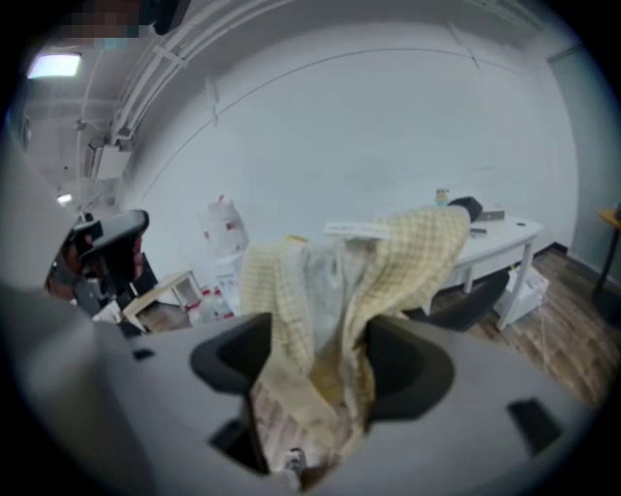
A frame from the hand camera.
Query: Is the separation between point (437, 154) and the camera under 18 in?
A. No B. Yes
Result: A.
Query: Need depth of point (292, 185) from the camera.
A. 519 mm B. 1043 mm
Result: B.
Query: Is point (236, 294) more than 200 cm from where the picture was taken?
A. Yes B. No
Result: B.
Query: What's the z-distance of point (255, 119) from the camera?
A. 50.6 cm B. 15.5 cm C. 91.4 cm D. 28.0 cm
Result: C.
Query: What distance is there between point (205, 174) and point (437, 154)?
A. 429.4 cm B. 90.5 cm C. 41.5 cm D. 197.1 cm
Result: D.
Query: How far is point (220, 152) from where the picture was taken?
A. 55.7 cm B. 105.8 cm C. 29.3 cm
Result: B.
